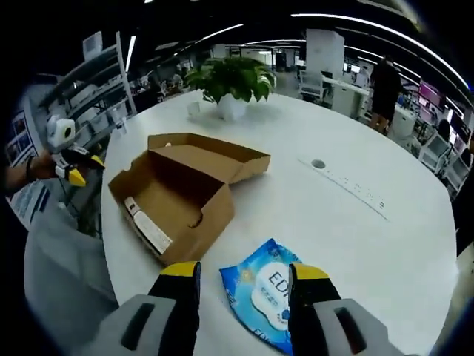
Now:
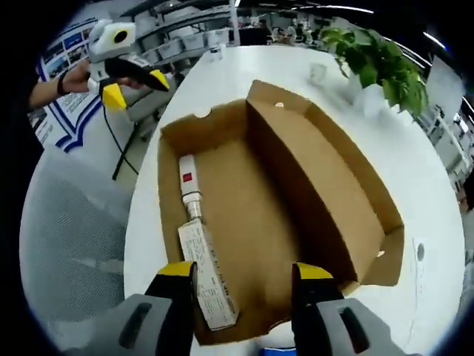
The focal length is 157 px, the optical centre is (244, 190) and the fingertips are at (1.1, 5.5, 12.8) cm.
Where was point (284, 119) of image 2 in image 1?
[174, 151]
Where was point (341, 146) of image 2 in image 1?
[214, 148]
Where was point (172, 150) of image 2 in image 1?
[118, 198]
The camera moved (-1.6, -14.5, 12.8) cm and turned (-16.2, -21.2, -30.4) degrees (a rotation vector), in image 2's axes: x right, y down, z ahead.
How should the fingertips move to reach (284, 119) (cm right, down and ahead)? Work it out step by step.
In image 1: (174, 151)
Lens distortion: too large to triangulate
Depth ≈ 23.0 cm
Right of the camera ≈ 6.6 cm
Down from the camera ≈ -11.5 cm
From the fingertips = (right, down, depth) - fingertips = (6.6, -11.5, 23.0) - (1.1, 5.5, 12.8) = (5.5, -17.0, 10.2) cm
If I closed now, would that point be between the fingertips? no
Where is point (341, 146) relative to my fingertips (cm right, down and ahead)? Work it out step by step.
In image 1: (214, 148)
Lens distortion: too large to triangulate
Depth ≈ 24.5 cm
Right of the camera ≈ 18.1 cm
Down from the camera ≈ -8.2 cm
From the fingertips = (right, down, depth) - fingertips = (18.1, -8.2, 24.5) - (1.1, 5.5, 12.8) = (17.0, -13.7, 11.7) cm
If I closed now, would that point be between the fingertips? no
